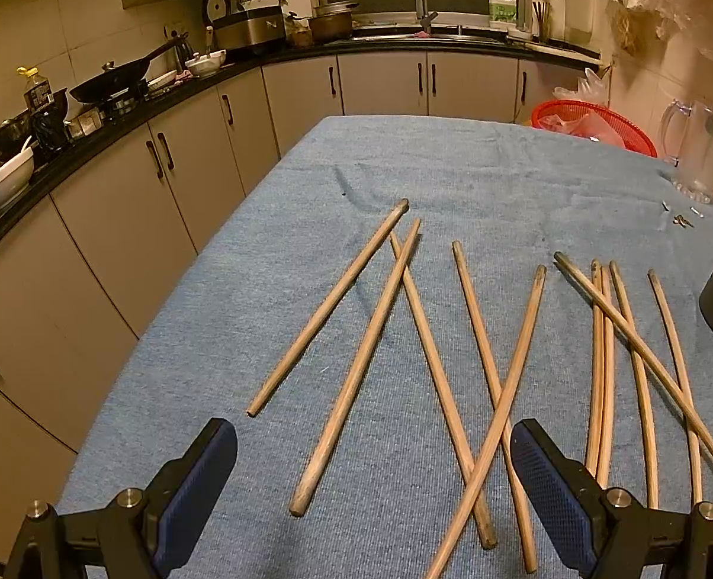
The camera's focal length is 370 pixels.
camera proximity the spot at pixel 85,334 vs the spot at pixel 549,391: The spot at pixel 549,391
depth to the spot at pixel 508,183: 0.37 m
camera distance the spot at pixel 430,100 minus the spot at pixel 185,265: 0.21 m
camera-nearest of the spot at pixel 323,127 and the spot at pixel 201,342: The spot at pixel 201,342
